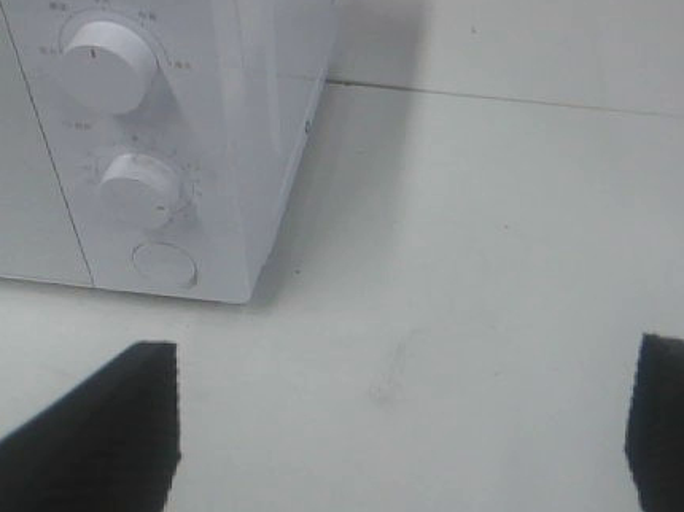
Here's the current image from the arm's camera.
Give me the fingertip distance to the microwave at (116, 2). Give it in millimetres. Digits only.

267

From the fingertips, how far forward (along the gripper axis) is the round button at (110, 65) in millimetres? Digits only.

231

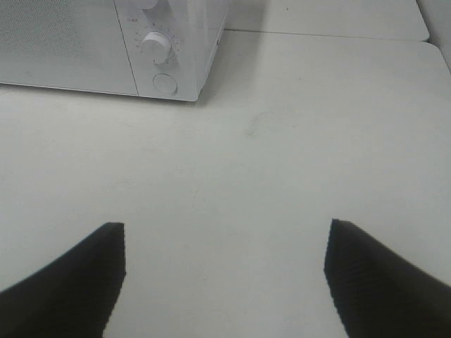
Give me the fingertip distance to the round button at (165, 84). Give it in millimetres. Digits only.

426

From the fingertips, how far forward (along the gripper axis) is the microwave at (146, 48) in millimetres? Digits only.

375

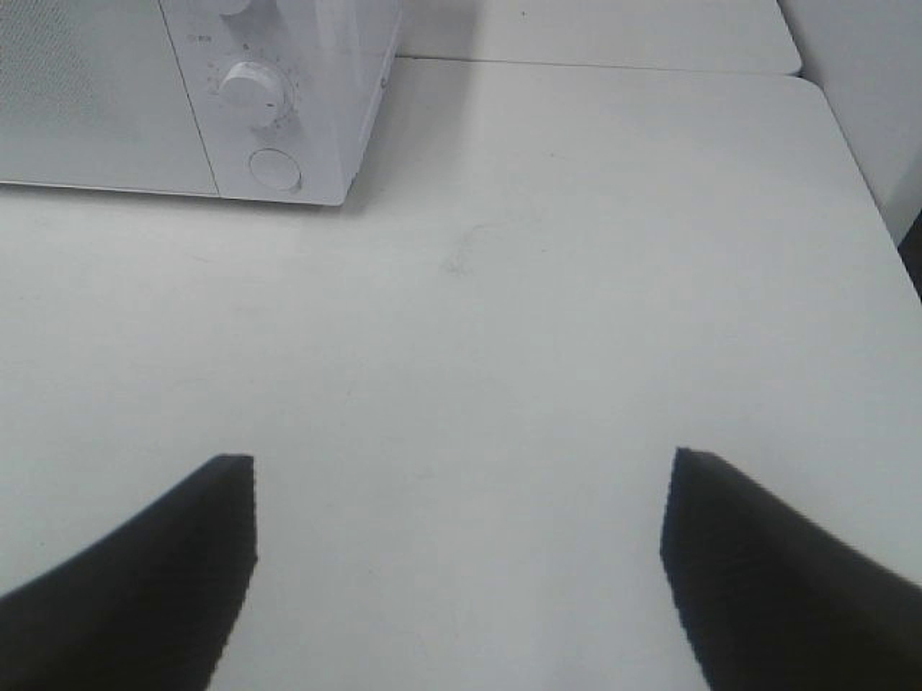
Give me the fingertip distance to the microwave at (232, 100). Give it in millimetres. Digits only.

393

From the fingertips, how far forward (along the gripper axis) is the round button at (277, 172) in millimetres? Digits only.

411

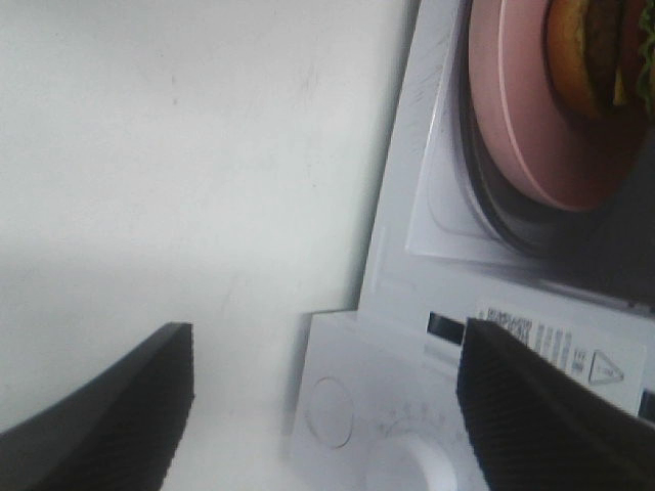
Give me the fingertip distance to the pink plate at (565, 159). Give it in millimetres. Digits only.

266

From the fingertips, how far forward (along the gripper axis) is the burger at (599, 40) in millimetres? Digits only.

219

